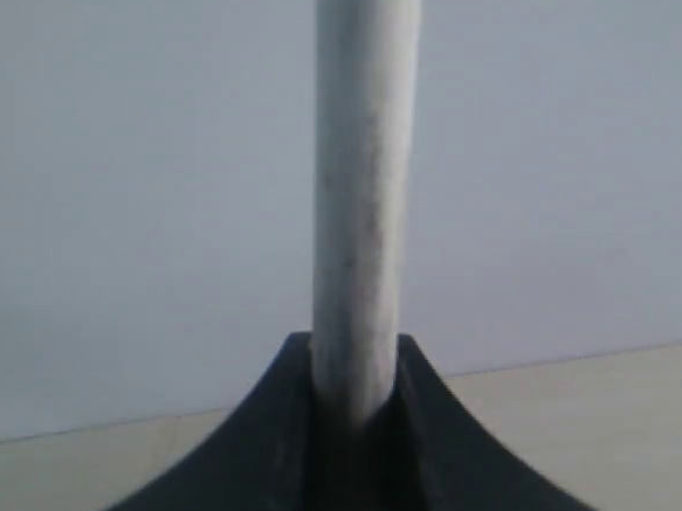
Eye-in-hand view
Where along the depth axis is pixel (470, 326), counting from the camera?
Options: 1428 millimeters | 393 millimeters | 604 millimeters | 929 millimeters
604 millimeters
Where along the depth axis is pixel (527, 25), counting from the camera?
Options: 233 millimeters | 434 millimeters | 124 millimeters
434 millimeters
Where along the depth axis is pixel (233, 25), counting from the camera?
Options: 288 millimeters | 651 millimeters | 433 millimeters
433 millimeters
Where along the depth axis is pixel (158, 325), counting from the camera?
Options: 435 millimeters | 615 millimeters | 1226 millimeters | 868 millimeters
615 millimeters
